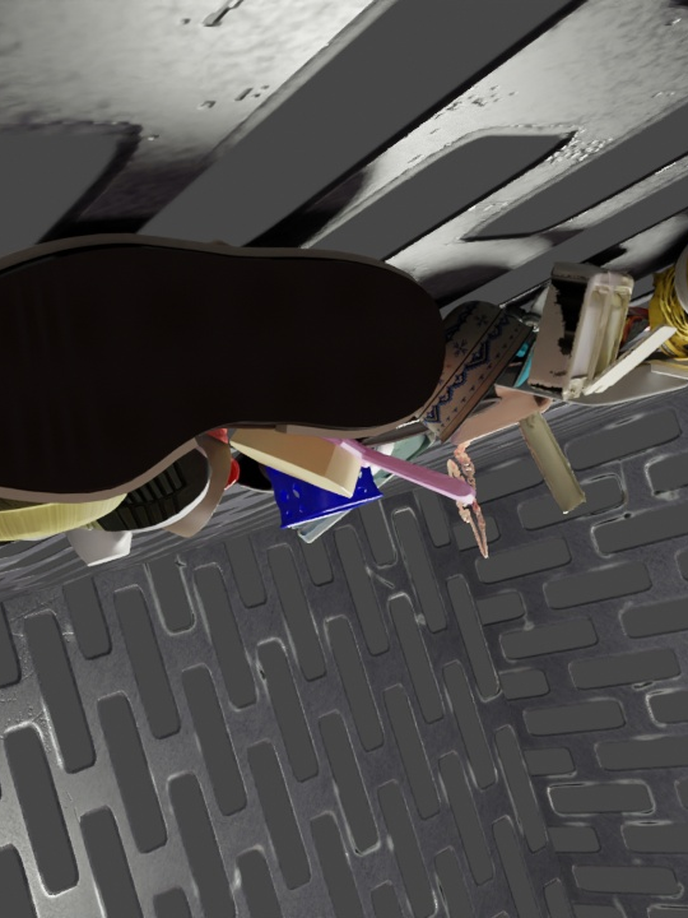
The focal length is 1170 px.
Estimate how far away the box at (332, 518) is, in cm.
133.1
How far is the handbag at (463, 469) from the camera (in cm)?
126.5
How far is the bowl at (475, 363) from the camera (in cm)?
90.8
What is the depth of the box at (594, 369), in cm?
89.0
